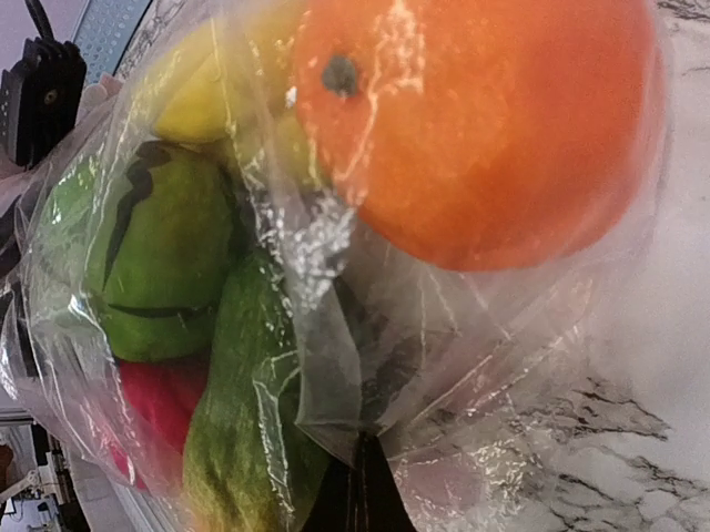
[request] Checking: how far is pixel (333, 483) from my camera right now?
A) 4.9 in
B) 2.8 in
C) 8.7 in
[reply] B) 2.8 in
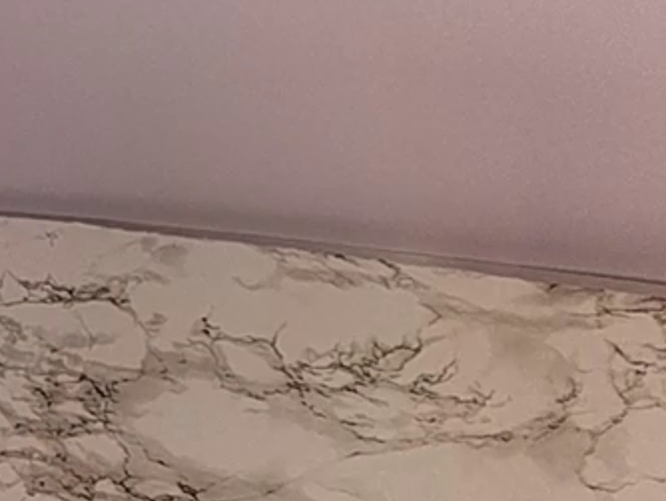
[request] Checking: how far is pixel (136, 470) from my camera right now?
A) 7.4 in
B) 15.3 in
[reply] B) 15.3 in
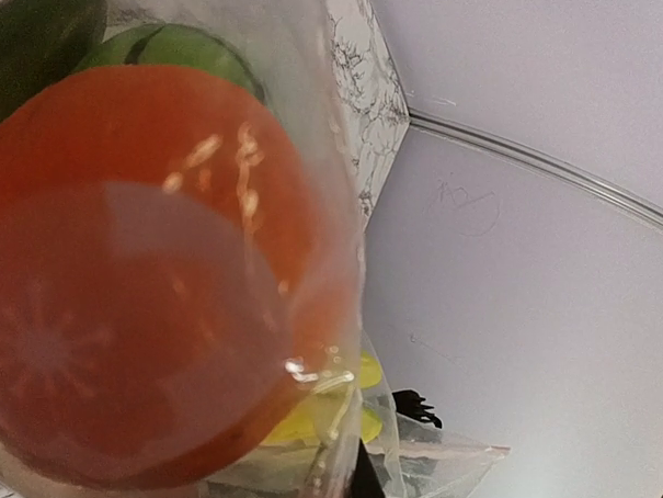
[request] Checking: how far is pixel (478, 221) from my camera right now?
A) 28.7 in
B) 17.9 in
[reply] A) 28.7 in
